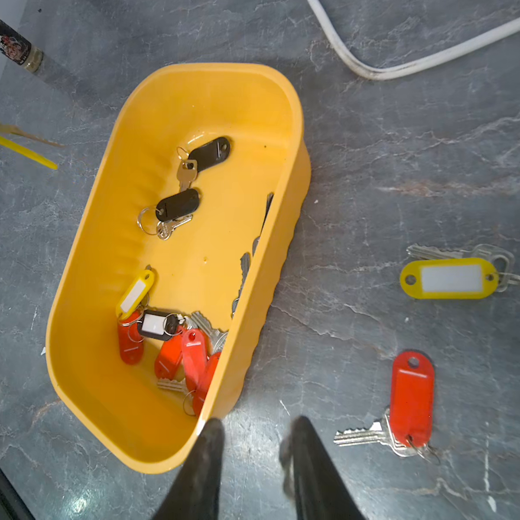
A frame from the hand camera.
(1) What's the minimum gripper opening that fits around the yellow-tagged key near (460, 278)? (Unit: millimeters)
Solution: 22 millimetres.
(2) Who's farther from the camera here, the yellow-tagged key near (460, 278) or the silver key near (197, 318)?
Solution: The silver key.
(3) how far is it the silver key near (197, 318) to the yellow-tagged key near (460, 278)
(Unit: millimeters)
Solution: 186 millimetres.
